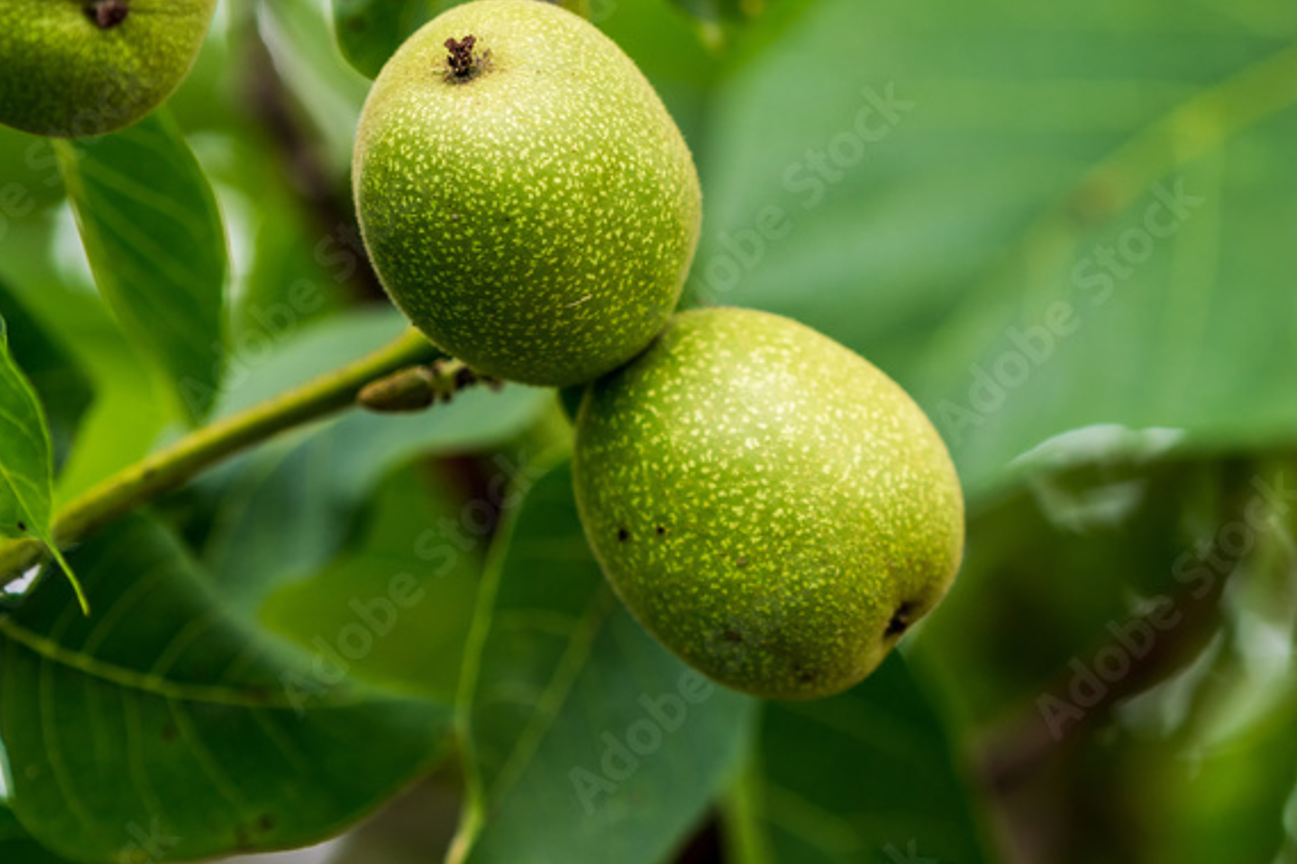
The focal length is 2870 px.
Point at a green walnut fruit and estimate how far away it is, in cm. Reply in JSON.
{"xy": [764, 502], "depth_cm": 30.4}
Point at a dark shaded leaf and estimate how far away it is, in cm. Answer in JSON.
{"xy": [178, 714], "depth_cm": 34.9}
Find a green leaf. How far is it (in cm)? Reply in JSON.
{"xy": [1177, 176], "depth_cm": 42.8}
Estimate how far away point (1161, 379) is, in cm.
40.3
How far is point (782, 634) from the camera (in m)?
0.304
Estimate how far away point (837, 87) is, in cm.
43.6
